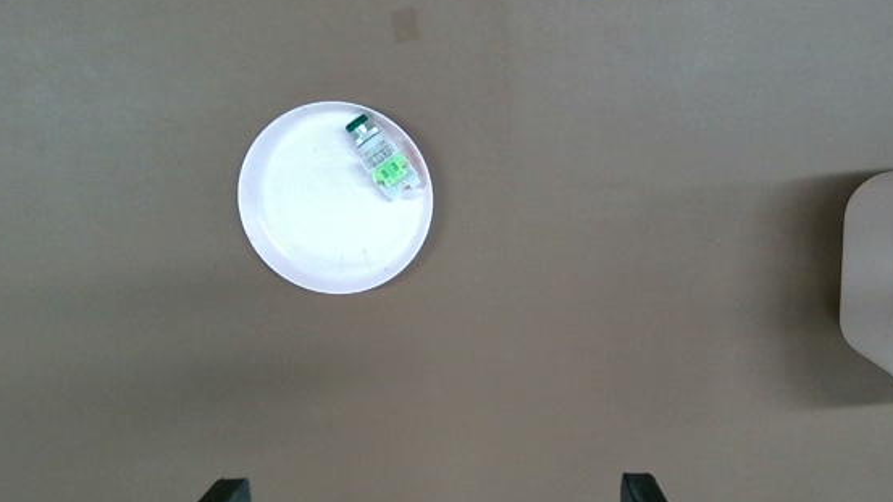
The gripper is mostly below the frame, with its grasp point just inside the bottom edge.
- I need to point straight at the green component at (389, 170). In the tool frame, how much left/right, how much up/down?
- 2.9 in to the left, then 4.1 in up
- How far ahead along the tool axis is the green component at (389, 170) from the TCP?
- 17.0 in
